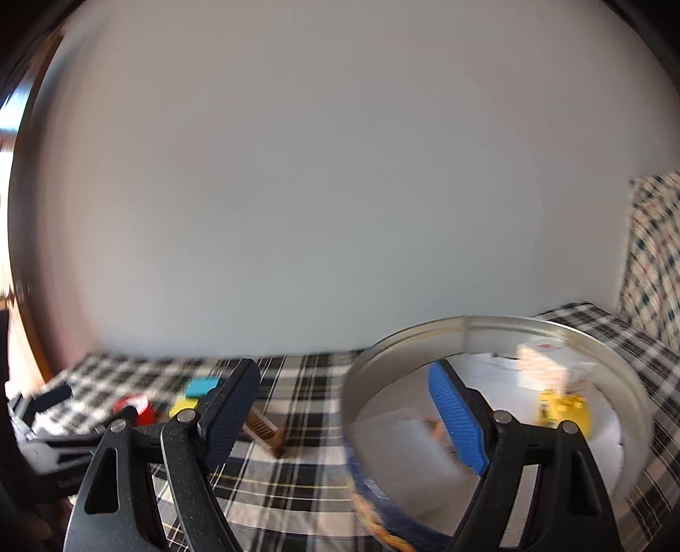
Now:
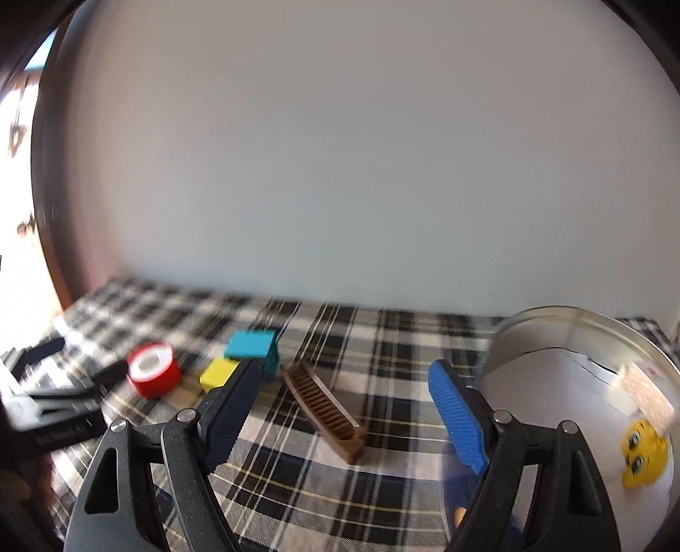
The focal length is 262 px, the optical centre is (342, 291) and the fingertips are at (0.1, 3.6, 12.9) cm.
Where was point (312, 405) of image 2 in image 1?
[248, 423]
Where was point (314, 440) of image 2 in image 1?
[251, 446]
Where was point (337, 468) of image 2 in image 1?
[267, 462]
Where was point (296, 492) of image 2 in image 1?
[238, 480]
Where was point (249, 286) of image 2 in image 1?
[203, 352]
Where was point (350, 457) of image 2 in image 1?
[275, 454]
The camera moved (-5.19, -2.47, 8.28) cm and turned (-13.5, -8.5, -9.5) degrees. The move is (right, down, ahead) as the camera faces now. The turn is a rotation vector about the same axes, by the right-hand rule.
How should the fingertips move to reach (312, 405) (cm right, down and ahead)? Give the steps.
In image 1: (248, 423)
Lens distortion: too large to triangulate
Depth ~ 16.8 cm
Right of the camera ~ -2.1 cm
Down from the camera ~ 7.9 cm
Offset = (right, down, depth) - fingertips = (-2.1, 7.9, 16.8) - (0.1, 3.6, 12.9) = (-2.2, 4.3, 3.9) cm
Between the fingers? no
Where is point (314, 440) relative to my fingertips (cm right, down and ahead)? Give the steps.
In image 1: (251, 446)
Lens distortion: too large to triangulate
Depth ~ 16.5 cm
Right of the camera ~ -2.0 cm
Down from the camera ~ 10.6 cm
Offset = (right, down, depth) - fingertips = (-2.0, 10.6, 16.5) - (0.1, 3.6, 12.9) = (-2.1, 7.0, 3.6) cm
Between the fingers? no
